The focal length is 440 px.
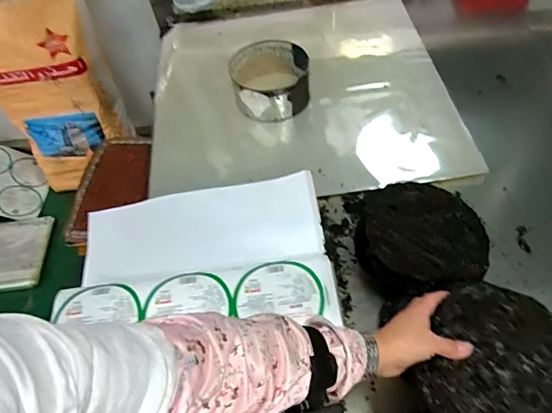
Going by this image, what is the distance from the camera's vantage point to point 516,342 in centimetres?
55.1

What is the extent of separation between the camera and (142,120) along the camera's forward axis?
5.976 feet

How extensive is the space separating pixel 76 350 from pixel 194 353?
0.345 ft

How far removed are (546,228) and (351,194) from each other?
390 millimetres

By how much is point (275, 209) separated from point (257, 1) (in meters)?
0.81

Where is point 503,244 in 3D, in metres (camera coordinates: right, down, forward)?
(0.444, 0.074, 0.841)

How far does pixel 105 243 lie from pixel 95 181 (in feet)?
1.16

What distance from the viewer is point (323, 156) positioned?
1211 millimetres

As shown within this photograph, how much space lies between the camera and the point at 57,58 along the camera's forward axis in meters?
1.36

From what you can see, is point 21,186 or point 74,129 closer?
point 74,129

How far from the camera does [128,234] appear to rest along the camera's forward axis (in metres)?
0.98

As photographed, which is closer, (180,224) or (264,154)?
(180,224)

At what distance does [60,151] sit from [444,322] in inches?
59.79

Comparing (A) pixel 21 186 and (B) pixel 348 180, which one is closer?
(B) pixel 348 180

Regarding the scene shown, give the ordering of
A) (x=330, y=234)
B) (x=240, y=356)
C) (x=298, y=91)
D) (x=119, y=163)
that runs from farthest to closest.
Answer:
1. (x=119, y=163)
2. (x=298, y=91)
3. (x=330, y=234)
4. (x=240, y=356)

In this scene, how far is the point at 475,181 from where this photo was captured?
36.56 inches

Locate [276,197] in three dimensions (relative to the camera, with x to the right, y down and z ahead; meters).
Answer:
(0.002, -0.018, 0.932)

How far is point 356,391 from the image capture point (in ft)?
2.33

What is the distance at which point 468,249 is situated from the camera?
0.74 metres

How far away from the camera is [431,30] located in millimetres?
1512

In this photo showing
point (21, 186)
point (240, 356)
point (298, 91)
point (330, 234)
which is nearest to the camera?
point (240, 356)

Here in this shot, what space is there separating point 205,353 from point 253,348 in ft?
0.16

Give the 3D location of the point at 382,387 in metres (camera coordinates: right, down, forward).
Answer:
(0.178, 0.302, 0.727)
